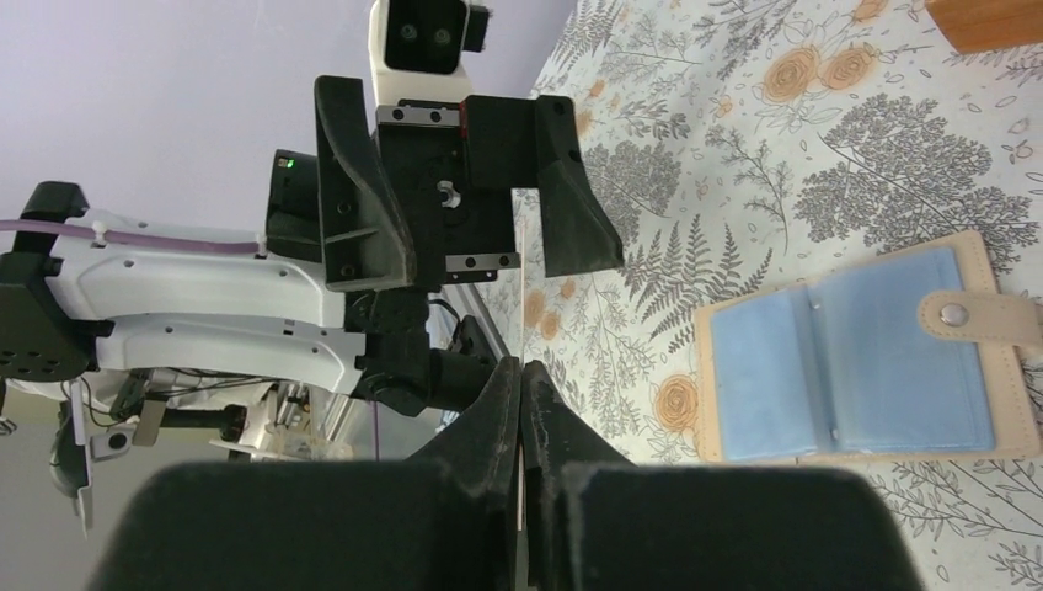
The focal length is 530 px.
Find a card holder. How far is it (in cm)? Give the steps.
Location: (841, 378)
Edge pixels: (866, 265), (871, 458)
Span in pixels = √((871 − 866)² + (458 − 265)²) = 193 px
Physical span ≈ 9.9 cm
Distance = focal length × physical span / span in pixels = 530 × 9.9 / 193 = 27.2 cm
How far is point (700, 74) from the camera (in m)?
0.433
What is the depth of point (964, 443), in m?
0.232
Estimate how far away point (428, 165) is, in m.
0.287
